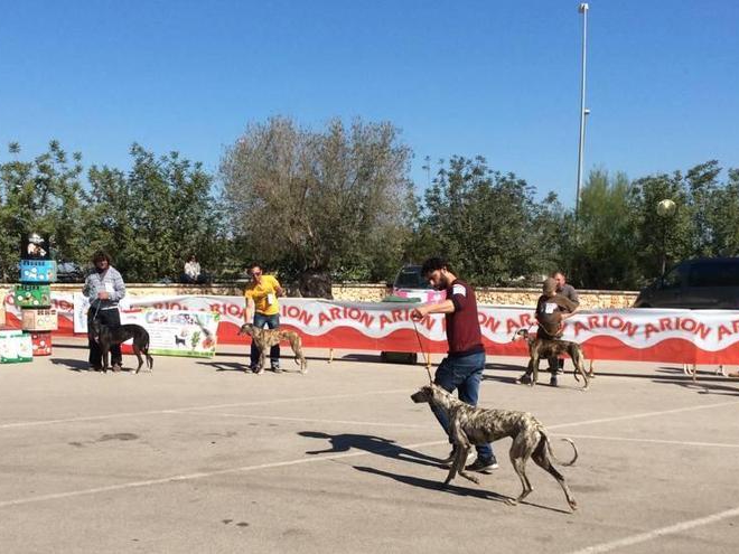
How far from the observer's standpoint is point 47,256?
15464 millimetres

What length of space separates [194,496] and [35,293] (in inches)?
407

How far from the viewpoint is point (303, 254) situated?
1219 inches

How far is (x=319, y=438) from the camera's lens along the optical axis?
27.0 feet

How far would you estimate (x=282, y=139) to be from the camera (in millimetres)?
30671

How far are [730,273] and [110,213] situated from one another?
76.6 ft

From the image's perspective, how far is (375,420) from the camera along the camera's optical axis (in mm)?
9364

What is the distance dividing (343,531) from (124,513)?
163cm

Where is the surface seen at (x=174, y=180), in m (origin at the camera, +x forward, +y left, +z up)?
(32.24, 8.32, 4.10)

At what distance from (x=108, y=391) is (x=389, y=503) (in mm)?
6619

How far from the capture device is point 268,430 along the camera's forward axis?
28.1 ft

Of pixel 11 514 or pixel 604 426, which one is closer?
pixel 11 514

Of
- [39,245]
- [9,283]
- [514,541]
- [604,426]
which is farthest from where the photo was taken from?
[9,283]

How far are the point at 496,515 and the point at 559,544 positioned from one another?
2.25ft

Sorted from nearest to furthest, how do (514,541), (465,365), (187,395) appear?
1. (514,541)
2. (465,365)
3. (187,395)

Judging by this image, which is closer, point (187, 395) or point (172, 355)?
point (187, 395)

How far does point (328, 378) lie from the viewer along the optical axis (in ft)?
42.4

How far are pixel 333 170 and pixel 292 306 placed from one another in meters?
15.3

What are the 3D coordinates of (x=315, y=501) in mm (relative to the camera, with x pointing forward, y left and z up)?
(5948, 425, -1759)

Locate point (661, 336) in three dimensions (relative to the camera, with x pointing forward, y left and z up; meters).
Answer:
(13.98, -5.30, -1.08)

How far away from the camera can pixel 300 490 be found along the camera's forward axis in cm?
624

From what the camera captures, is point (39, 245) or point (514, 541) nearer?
point (514, 541)

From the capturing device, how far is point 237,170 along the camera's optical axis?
30.8 m
